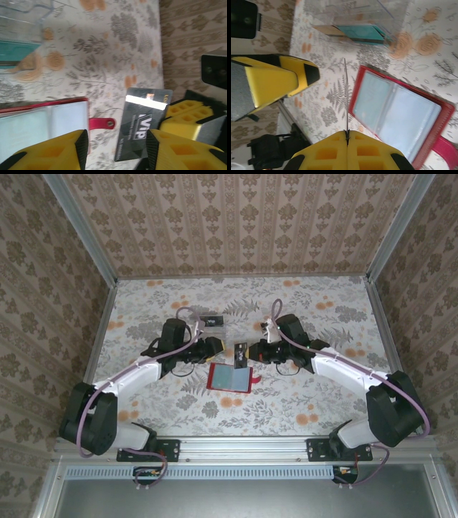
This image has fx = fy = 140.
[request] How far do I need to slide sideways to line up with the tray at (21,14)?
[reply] 11.6cm left.
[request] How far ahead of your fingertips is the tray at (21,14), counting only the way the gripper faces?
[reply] 11.8cm.
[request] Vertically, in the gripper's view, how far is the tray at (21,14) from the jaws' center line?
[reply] 7.7cm up.
